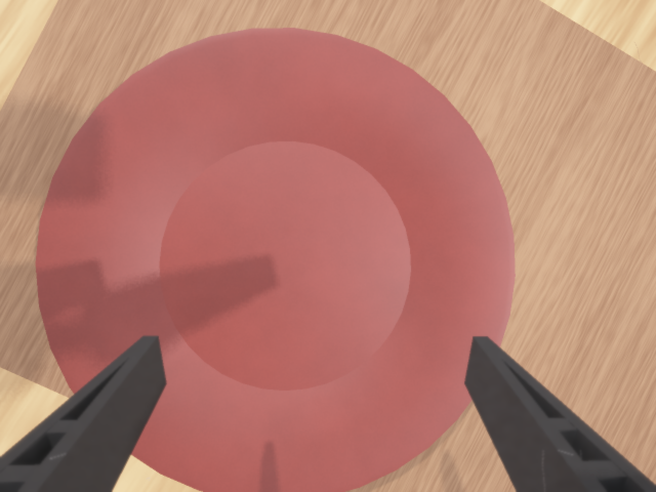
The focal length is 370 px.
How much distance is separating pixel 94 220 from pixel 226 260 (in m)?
0.05

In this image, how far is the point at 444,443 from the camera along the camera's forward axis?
176 millimetres

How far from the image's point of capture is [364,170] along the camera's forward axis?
165 mm

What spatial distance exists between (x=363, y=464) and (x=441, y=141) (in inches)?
5.61

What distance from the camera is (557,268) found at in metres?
0.18

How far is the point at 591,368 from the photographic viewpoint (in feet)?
0.59

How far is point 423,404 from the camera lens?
0.16m

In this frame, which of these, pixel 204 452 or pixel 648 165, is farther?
pixel 648 165

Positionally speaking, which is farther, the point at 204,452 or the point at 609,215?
the point at 609,215

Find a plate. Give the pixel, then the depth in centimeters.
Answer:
[279, 258], 16.3 centimeters

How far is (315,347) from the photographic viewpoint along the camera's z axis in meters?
0.17

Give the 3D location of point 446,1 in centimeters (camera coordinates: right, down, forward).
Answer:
(5.5, -11.3, 16.9)

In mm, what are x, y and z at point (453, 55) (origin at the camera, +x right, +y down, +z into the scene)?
(58, -88, 171)

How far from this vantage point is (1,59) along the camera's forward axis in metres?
0.16

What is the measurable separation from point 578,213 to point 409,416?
0.412 ft

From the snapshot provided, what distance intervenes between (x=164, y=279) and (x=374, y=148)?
0.11 metres

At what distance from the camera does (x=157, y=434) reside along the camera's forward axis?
0.15 m
